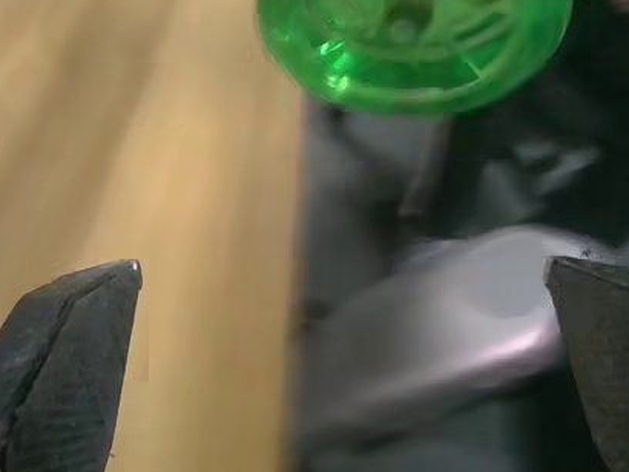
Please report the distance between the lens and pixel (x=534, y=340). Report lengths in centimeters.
approx. 35.0 cm
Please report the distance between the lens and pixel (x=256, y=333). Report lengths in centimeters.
approx. 27.4 cm
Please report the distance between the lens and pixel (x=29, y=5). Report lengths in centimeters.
approx. 38.4 cm
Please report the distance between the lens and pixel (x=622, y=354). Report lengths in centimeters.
approx. 8.1 cm
